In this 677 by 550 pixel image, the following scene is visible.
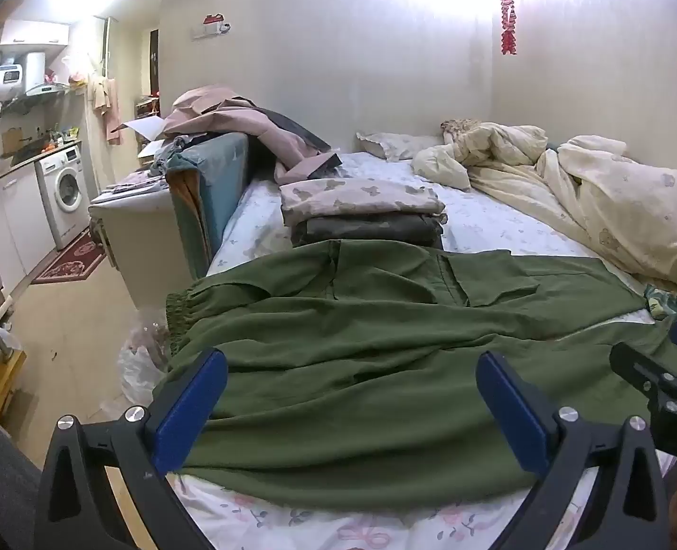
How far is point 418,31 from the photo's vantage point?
1.223 m

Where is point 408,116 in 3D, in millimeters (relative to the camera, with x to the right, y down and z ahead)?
(409, -950, 1529)

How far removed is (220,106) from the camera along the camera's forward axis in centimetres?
96.7

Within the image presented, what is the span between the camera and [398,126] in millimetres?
1560

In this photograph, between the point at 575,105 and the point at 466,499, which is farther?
the point at 575,105

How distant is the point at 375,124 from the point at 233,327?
61.47 inches

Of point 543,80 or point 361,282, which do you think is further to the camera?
point 543,80

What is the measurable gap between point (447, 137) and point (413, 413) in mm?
1515

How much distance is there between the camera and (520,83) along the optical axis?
3.857ft

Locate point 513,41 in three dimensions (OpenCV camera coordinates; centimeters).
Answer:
(92.3, -124.7, 97.0)

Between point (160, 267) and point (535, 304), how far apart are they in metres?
0.912

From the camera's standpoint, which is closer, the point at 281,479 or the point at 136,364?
the point at 281,479

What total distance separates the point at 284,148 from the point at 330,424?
873 mm

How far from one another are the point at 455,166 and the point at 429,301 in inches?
29.92

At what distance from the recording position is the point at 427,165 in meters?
1.045

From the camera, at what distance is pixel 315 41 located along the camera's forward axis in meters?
1.218

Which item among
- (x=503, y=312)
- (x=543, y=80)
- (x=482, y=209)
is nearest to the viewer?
(x=503, y=312)

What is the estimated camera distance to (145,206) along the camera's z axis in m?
0.624

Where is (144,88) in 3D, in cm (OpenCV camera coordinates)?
(-242.7, -225.8, 245.1)

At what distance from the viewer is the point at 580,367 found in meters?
0.286

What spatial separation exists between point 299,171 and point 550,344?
2.644ft

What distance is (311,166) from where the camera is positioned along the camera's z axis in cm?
89.4

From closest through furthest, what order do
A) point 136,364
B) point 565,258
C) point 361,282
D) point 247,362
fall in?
point 247,362, point 361,282, point 565,258, point 136,364
